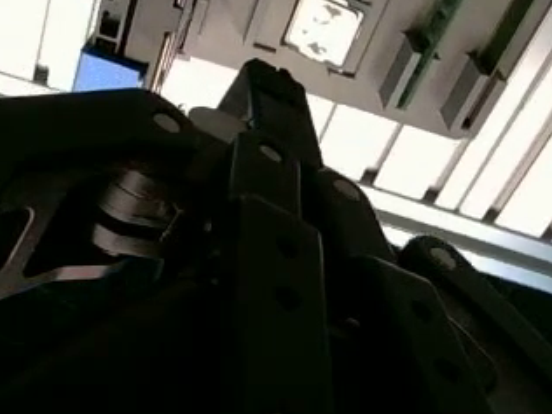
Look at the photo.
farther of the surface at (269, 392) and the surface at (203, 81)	surface at (203, 81)
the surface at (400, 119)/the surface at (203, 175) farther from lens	surface at (400, 119)
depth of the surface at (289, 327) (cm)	8.1
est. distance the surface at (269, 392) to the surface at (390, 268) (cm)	3.8
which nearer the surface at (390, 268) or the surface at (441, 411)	surface at (441, 411)
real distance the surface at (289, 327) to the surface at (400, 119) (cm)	31.7
